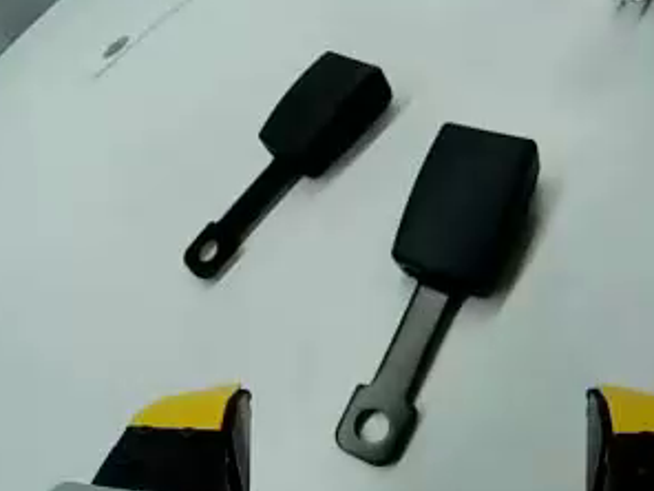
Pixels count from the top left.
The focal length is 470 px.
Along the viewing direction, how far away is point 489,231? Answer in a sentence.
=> The distance between the lens and point 489,231 is 217 mm.
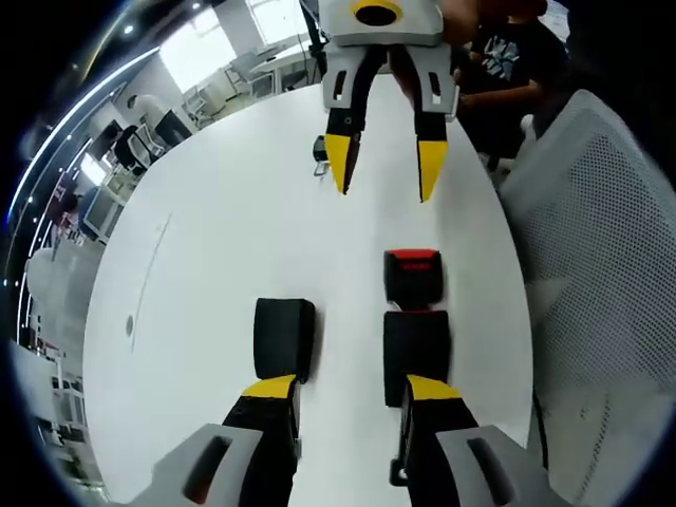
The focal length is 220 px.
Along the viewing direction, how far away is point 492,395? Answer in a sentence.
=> The distance between the lens and point 492,395 is 136 mm.
